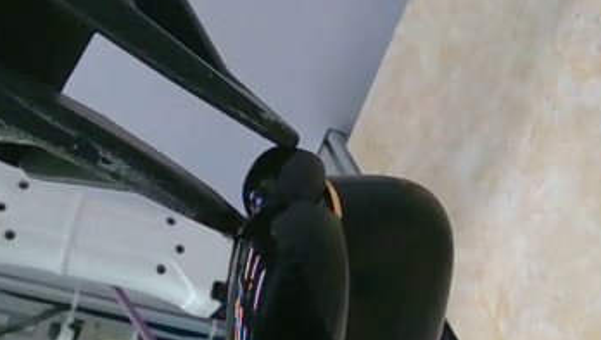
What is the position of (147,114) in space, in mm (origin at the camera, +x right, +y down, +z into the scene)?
(-165, -58, 825)

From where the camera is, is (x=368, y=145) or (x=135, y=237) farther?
(x=368, y=145)

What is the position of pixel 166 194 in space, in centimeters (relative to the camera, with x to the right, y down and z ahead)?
(-2.5, 0.5, 14.0)

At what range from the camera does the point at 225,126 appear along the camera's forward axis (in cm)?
84.7

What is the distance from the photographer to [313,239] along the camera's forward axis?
0.423 ft

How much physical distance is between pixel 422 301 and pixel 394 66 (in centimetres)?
61.7

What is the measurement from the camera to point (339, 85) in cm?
84.9

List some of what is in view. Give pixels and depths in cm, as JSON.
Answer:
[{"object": "charging case", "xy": [289, 314], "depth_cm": 12.7}]

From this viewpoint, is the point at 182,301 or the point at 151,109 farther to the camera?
the point at 151,109

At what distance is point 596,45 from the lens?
1.514ft

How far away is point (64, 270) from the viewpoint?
501mm

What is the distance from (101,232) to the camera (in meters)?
0.510

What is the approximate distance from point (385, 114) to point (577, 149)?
12.02 inches

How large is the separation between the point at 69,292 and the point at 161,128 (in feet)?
0.779

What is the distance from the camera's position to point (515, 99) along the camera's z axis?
52.8 centimetres

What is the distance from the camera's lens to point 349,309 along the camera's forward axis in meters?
0.146

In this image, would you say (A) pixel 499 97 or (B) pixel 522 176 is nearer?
(B) pixel 522 176

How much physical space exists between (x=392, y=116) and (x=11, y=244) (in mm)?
374
